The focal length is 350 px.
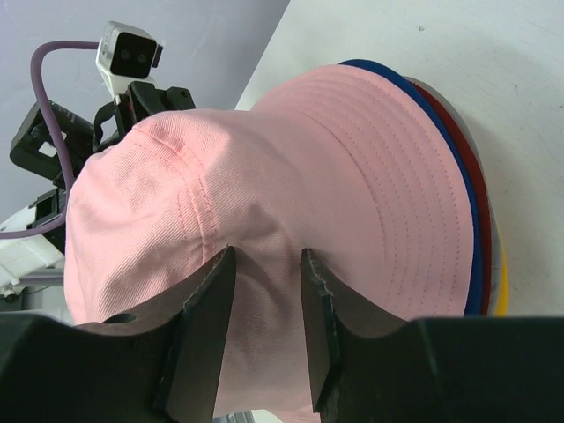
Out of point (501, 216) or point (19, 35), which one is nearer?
point (501, 216)

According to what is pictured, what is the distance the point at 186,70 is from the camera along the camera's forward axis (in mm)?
597

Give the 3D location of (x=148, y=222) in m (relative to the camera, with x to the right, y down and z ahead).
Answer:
(-0.052, 0.002, 0.134)

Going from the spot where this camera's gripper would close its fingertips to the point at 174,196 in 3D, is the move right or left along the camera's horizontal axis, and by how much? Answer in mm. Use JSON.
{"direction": "left", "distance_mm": 36}

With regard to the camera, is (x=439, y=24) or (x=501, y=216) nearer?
(x=501, y=216)

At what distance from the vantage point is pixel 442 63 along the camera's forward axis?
324mm

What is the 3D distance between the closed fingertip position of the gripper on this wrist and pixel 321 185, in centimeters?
3.9

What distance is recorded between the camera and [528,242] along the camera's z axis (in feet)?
0.839

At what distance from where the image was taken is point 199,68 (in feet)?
1.978

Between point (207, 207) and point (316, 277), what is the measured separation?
0.051 m

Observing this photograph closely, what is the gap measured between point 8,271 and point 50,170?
13.4 cm

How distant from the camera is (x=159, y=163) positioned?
0.474 ft

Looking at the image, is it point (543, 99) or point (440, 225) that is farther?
point (543, 99)

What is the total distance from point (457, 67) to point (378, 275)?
0.249m

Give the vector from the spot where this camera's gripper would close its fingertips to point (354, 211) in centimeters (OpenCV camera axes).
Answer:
(4.0, -1.9, 1.2)

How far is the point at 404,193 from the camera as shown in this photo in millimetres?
170

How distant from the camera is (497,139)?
0.920ft

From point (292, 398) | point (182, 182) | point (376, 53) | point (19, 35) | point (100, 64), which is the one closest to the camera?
point (182, 182)

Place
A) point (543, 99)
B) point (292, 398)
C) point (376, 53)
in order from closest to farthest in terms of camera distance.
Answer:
point (292, 398)
point (543, 99)
point (376, 53)

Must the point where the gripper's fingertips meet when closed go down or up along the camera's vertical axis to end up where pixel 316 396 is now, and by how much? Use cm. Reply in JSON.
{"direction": "down", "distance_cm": 3.2}

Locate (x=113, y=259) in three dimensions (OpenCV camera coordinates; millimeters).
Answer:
(-67, 17, 136)

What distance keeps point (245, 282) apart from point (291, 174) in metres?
0.049

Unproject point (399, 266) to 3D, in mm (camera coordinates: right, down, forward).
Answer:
(58, 25, 170)

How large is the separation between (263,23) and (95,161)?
520 millimetres

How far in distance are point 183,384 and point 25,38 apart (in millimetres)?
605

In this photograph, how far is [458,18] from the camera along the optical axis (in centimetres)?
31.7

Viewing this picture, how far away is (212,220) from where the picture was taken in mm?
132
